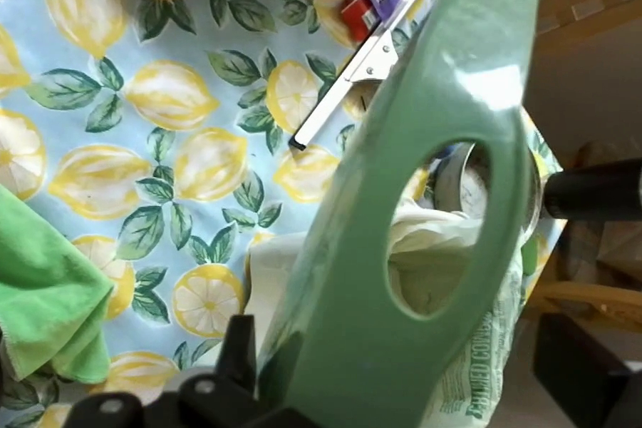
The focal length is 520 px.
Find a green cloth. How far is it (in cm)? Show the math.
Pixel: (18, 283)
Endpoints: (1, 329), (79, 250)
Span in the image = √((79 - 1)² + (329 - 250)²) = 111 px
Physical span ≈ 8.8 cm
Depth = focal length · physical span / span in the image = 520 · 8.8 / 111 = 41.2 cm
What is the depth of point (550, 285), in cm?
135.8
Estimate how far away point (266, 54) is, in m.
0.546
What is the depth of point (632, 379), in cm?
11.5
